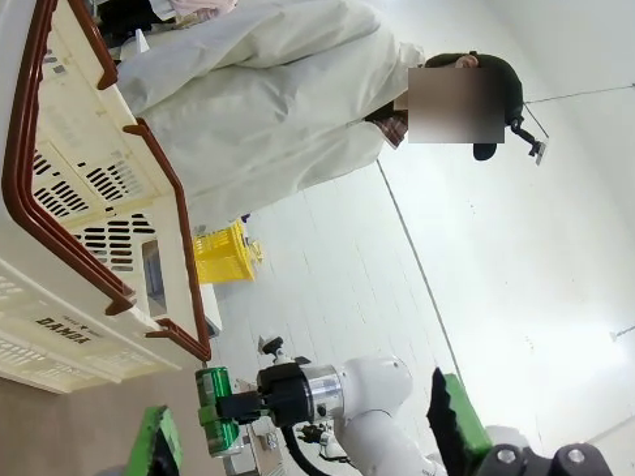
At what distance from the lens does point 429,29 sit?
209.93 inches

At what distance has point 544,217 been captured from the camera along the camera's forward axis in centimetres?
466.0

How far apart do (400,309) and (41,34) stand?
4.437m

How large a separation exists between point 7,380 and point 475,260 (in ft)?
15.122

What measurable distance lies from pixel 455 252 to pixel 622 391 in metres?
2.341

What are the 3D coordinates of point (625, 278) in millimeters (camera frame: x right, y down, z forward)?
(3322, 375, 4323)

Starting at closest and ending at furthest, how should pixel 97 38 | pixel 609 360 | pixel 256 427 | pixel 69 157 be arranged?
pixel 97 38 → pixel 69 157 → pixel 256 427 → pixel 609 360

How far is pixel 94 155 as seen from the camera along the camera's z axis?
0.509 m

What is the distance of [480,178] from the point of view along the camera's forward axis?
489.5 cm

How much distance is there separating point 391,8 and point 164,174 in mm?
5805

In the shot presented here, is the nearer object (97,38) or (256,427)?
(97,38)

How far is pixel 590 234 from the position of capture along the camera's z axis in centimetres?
453.1

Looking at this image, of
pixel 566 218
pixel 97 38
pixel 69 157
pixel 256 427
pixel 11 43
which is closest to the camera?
pixel 11 43

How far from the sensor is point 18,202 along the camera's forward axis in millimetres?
194

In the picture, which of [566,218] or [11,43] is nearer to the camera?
[11,43]

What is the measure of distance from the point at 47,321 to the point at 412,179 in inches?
191.06

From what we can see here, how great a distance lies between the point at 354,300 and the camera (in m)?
4.571

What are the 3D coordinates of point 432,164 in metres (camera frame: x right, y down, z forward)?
(1.251, -0.798, 5.006)

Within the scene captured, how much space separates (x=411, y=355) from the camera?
14.230 ft

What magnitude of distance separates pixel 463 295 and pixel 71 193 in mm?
4345

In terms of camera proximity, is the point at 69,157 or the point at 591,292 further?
the point at 591,292

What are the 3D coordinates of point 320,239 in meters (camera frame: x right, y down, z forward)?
(0.028, 0.012, 4.824)

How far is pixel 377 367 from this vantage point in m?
0.724
